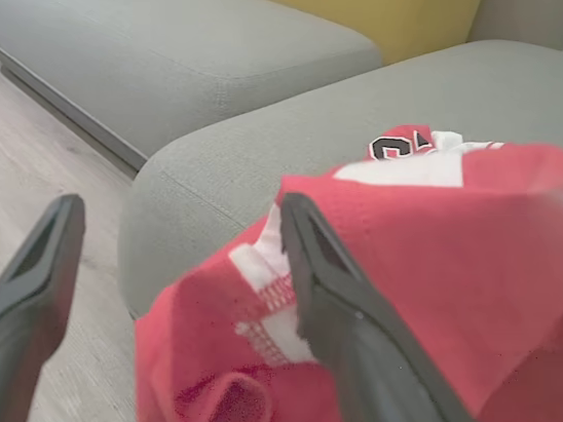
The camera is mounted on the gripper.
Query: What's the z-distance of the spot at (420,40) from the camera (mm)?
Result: 1209 mm
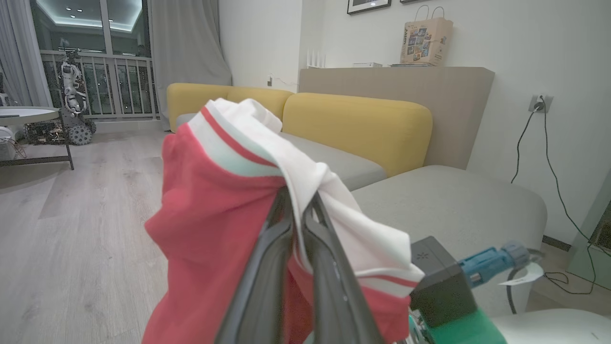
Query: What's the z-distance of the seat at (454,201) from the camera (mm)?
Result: 811 mm
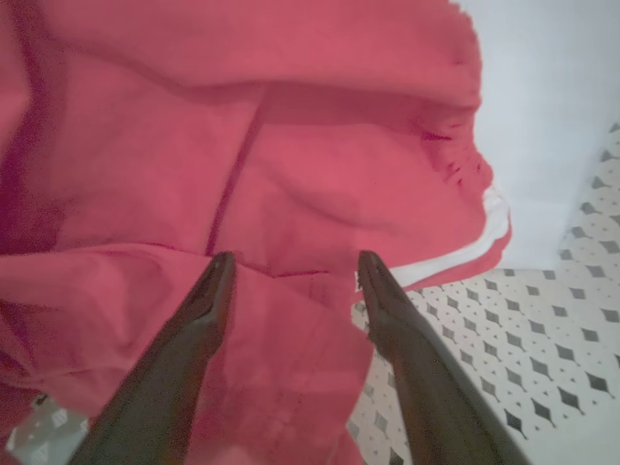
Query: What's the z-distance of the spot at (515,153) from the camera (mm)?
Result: 147 mm
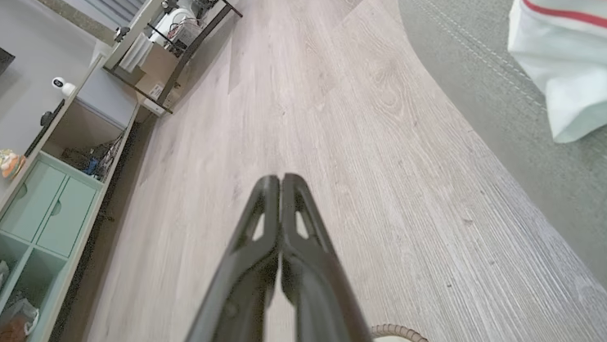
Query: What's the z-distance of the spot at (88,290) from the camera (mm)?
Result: 1850 mm
